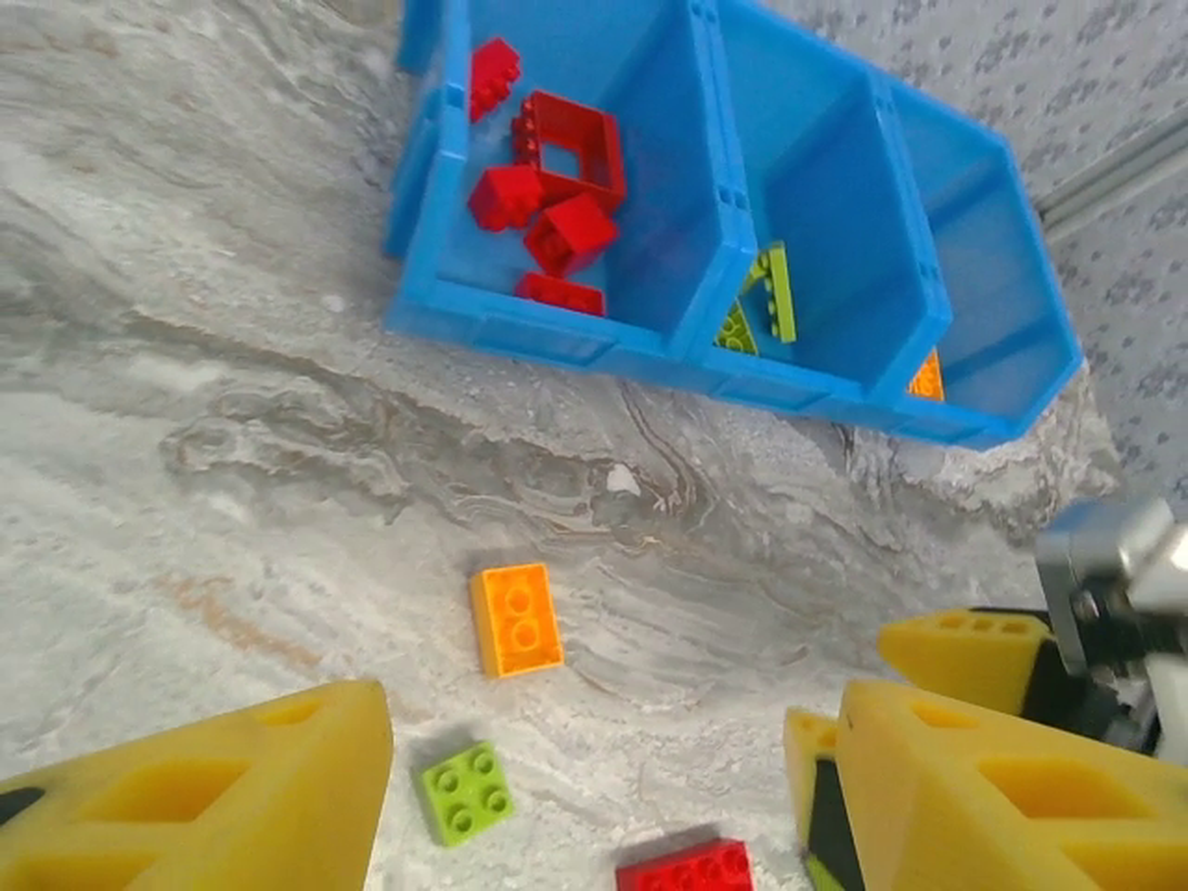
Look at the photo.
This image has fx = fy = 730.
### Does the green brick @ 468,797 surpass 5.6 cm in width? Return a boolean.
False

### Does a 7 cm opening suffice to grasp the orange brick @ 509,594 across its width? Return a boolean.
True

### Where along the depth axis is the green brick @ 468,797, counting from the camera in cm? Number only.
29.7

